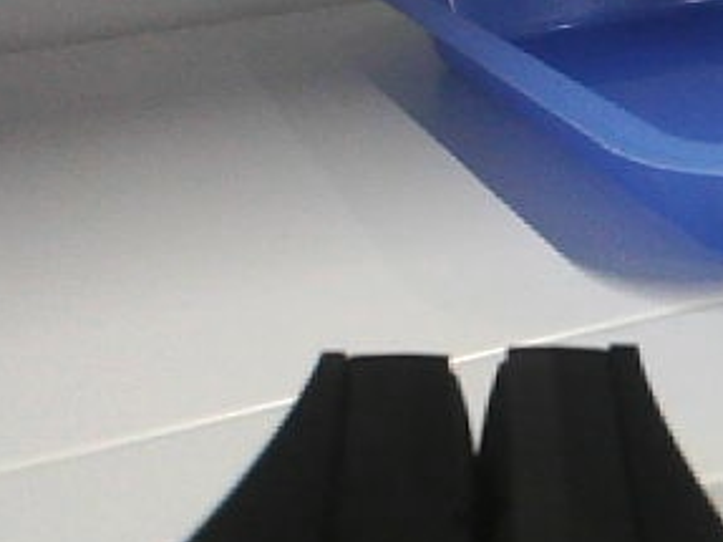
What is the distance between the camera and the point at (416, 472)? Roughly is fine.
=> 10 cm
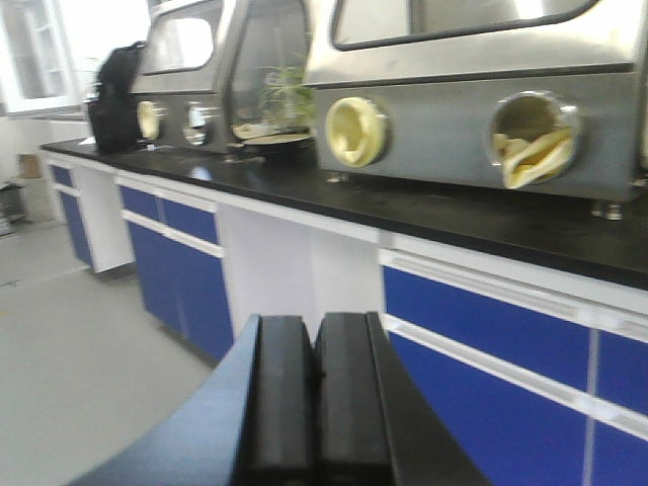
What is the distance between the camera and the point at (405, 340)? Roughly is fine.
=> 98 cm
